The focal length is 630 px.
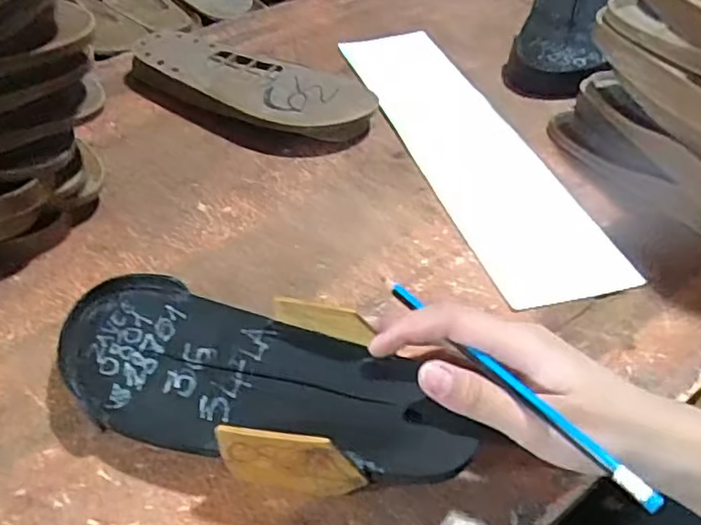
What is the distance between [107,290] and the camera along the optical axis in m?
0.389

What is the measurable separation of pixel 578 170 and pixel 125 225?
1.216 ft

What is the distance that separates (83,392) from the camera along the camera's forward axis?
33.9 cm

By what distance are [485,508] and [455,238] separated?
0.666 feet

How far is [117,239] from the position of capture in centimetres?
45.8

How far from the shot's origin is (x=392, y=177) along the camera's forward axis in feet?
1.724

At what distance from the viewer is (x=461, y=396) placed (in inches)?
12.01

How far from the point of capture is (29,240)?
43.9 centimetres

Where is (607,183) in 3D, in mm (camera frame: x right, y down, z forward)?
(206, -64, 522)

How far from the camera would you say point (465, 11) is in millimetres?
763

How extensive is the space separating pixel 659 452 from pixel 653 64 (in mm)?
291

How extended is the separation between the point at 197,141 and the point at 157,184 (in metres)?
0.072

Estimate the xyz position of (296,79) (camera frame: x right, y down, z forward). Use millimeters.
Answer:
(-50, -169, 577)

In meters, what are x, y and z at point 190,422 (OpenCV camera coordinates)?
(-0.083, 0.083, 0.322)

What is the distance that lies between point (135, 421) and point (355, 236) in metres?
0.214

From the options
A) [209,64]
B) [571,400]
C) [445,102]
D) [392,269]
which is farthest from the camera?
[445,102]

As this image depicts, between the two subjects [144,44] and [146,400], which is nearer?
[146,400]

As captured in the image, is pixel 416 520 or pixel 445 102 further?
pixel 445 102

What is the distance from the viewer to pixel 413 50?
27.07 inches

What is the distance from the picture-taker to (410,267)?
451mm

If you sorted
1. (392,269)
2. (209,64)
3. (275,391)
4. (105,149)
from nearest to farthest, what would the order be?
(275,391), (392,269), (105,149), (209,64)

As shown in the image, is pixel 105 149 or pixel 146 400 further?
pixel 105 149

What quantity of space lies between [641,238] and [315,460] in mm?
317
